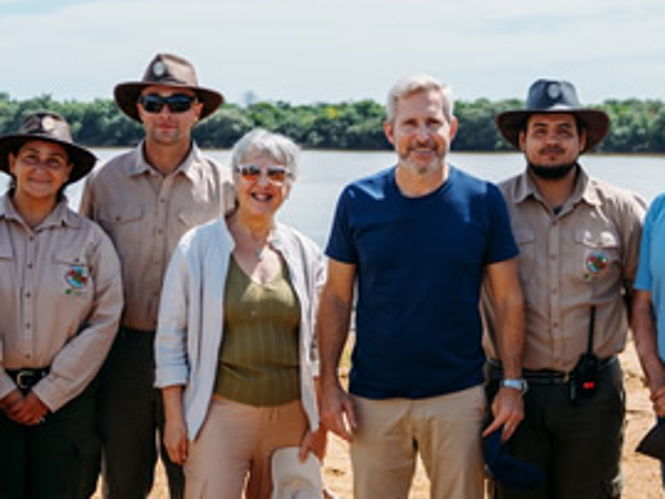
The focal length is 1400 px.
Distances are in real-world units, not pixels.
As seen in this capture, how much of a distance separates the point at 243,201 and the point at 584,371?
4.65 feet

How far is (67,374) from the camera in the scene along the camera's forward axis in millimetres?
5367

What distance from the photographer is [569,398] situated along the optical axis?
5.22 m

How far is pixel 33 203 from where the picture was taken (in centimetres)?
553

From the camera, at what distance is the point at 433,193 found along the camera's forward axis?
5.04m

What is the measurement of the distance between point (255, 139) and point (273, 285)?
53cm

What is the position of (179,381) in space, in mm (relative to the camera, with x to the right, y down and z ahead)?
(-550, 481, 5137)

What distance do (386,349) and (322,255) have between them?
647 millimetres

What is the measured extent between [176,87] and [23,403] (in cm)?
140

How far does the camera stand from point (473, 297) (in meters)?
5.09

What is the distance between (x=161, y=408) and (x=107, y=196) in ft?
2.90

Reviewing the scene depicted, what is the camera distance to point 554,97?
5.33 metres

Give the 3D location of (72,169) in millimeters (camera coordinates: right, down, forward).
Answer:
(-1013, -312, 5695)

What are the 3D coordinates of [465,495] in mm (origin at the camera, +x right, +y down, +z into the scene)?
(498, 920, 5179)

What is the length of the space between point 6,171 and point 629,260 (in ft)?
7.90

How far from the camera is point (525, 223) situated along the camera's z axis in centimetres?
529

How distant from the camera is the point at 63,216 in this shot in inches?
218

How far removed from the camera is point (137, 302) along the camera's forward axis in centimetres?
570
